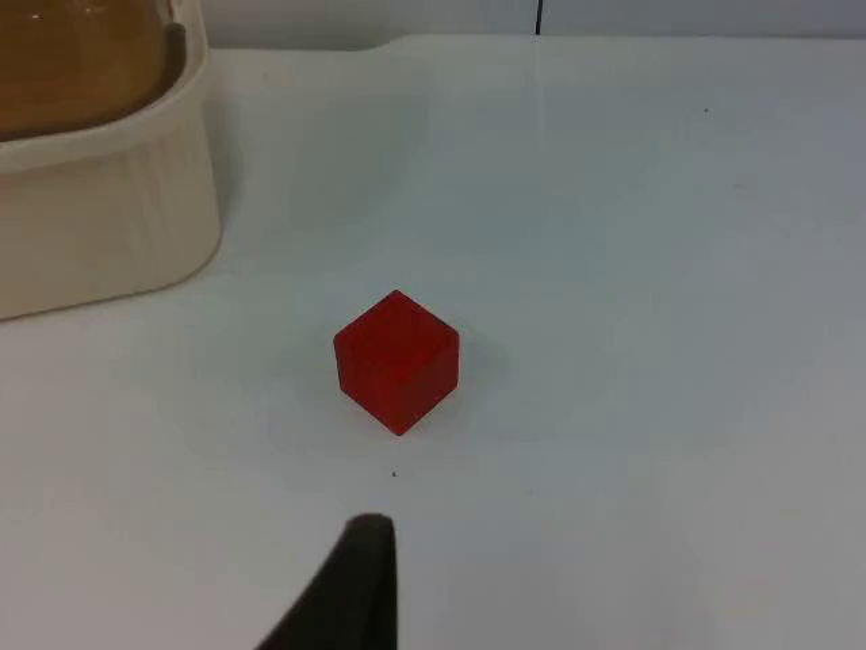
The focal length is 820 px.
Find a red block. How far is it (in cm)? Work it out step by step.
Location: (398, 352)
Endpoints: (357, 318), (439, 400)
Span in the image = √((439 - 357)² + (400 - 318)²) = 116 px
Physical span ≈ 6.6 cm
Depth = focal length × physical span / span in the image = 820 × 6.6 / 116 = 46.7 cm
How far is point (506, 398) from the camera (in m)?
0.48
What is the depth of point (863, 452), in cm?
45.7
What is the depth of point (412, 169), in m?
0.62
